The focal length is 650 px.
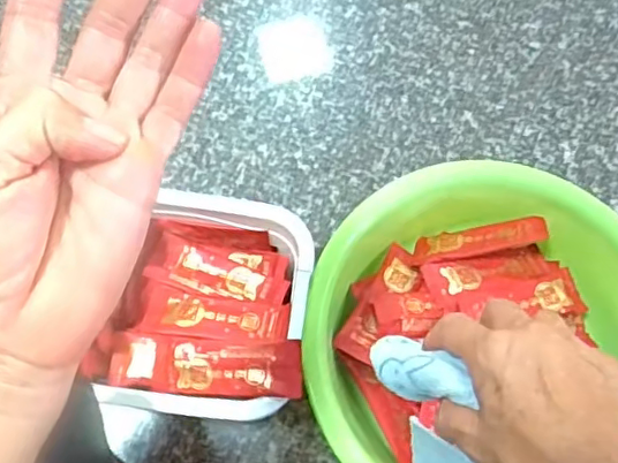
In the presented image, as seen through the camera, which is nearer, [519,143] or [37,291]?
[37,291]

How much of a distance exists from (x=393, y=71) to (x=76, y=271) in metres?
0.586

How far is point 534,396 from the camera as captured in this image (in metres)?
0.280

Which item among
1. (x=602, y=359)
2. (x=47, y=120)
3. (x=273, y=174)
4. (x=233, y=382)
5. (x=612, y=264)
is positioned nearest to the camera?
(x=47, y=120)

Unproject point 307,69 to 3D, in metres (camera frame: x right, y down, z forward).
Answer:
(-0.002, -0.187, 0.755)

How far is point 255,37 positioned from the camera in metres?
0.766

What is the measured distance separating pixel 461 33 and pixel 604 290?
1.112 feet

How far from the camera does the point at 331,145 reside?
28.75 inches

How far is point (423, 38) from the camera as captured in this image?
76.6cm

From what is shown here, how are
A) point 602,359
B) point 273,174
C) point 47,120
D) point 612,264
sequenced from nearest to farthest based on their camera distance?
1. point 47,120
2. point 602,359
3. point 612,264
4. point 273,174

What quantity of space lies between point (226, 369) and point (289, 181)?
24.2 centimetres

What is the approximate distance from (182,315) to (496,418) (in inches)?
14.58

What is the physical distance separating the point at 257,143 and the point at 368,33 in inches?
7.36

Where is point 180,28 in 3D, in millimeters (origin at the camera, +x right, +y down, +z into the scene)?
(-48, -76, 246)

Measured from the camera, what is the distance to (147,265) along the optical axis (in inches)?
24.63

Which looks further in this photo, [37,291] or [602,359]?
[602,359]

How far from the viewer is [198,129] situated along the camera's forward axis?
732 mm

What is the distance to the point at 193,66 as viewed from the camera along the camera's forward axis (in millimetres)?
245

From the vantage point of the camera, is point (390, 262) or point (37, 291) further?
point (390, 262)

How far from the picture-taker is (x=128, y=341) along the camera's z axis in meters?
0.588

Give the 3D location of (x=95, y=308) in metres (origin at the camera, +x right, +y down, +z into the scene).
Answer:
(-0.078, 0.028, 0.239)

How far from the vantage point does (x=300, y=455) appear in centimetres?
64.2

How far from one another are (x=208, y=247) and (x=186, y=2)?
403 mm
